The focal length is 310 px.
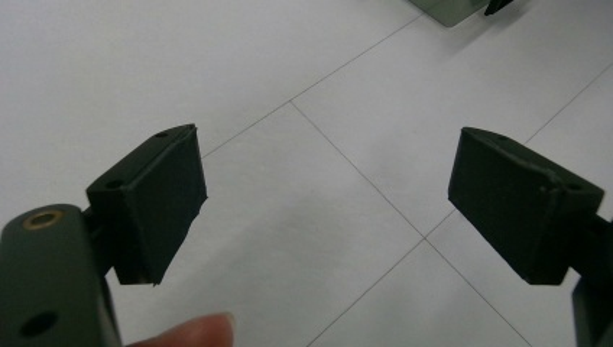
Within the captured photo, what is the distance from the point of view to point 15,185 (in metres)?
0.142

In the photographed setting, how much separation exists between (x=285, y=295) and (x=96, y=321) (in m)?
0.086

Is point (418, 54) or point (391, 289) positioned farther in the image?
point (418, 54)

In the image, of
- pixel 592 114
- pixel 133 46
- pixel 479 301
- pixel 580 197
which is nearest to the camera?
pixel 580 197

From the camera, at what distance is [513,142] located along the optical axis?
8.0cm

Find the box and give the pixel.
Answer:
(451, 10)

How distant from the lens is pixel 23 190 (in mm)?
141

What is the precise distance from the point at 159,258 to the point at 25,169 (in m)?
0.123

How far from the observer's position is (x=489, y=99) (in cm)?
16.0

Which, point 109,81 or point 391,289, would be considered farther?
point 109,81

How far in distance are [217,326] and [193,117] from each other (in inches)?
3.87

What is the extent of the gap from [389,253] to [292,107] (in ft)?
0.276

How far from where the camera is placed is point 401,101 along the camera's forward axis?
16.0 centimetres

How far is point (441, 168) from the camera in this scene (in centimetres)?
14.4

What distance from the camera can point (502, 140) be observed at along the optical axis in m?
0.081

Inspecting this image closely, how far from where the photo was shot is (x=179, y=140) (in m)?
0.084

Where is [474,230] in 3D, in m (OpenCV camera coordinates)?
(0.071, 0.024, 0.131)

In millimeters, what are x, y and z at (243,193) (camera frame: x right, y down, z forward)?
(-27, 9, 140)
